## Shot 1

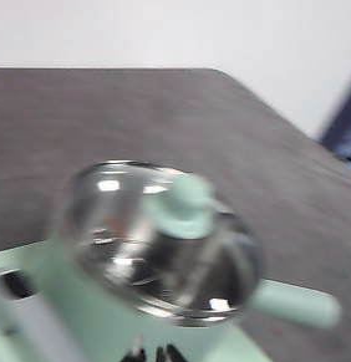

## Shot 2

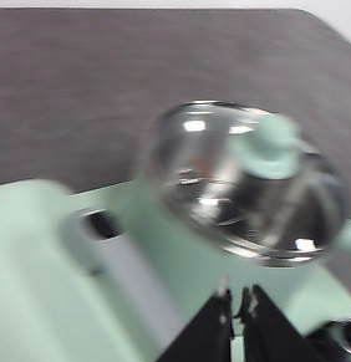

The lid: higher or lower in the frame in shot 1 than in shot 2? Lower.
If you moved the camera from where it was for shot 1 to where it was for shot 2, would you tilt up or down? Down.
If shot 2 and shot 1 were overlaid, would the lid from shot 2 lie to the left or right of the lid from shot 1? Right.
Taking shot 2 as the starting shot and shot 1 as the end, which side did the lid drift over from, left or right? Right.
